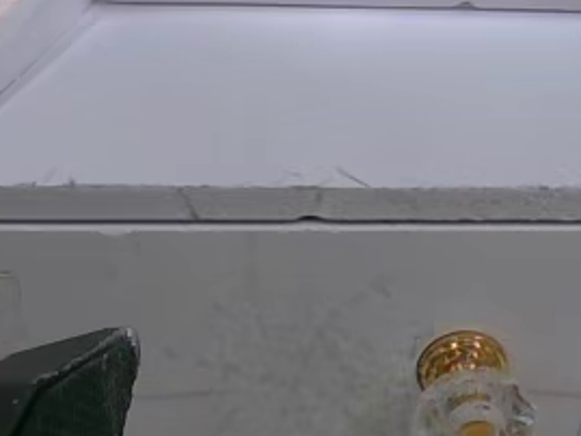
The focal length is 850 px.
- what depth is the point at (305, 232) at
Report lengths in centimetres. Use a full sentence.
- The distance between the lens and the point at (305, 232) is 12.4 cm.
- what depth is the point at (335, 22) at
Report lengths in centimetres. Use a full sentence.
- The distance between the lens and the point at (335, 22) is 22.3 cm.
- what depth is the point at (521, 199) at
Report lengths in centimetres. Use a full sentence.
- The distance between the lens and the point at (521, 199) is 12.5 cm.
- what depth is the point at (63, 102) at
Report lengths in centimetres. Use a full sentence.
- The distance between the lens and the point at (63, 102) is 16.0 cm.
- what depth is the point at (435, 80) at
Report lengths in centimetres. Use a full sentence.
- The distance between the lens and the point at (435, 80) is 17.9 cm.
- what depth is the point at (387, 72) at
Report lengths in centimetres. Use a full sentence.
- The distance between the lens and the point at (387, 72) is 18.4 cm.
